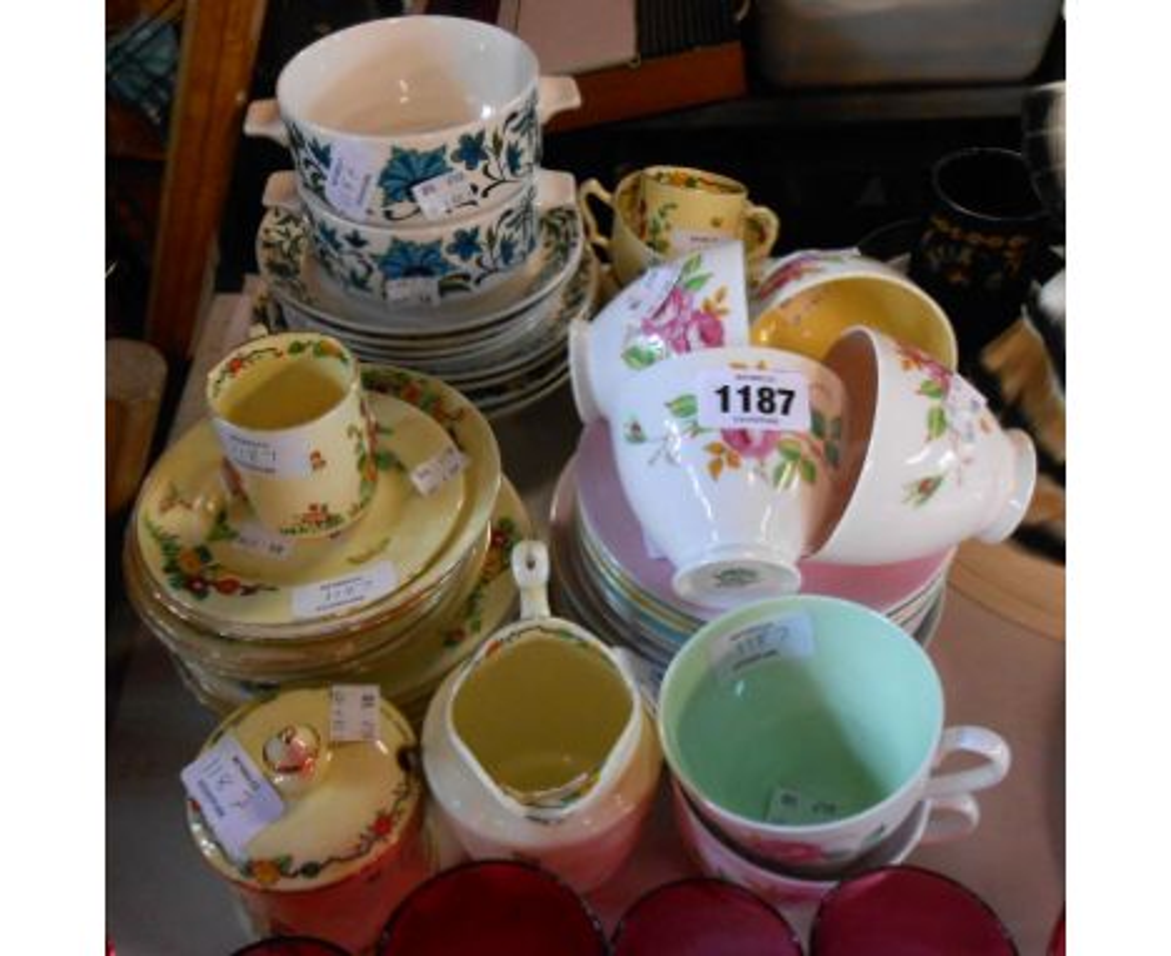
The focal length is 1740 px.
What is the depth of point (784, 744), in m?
0.650
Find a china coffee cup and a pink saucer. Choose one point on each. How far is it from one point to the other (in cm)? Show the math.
China coffee cup: pixel (814, 729), depth ≈ 64.6 cm
Pink saucer: pixel (656, 571), depth ≈ 63.0 cm
Offset across the image ≈ 8.4 cm
Depth offset = 64.6 - 63.0 = 1.6 cm
Total distance = √(offset across the image² + depth offset²) = √(8.4² + 1.6²) = 8.6 cm
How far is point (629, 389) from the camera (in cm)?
61.2
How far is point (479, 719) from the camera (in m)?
0.616
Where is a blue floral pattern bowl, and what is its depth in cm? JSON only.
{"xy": [414, 123], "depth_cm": 75.3}
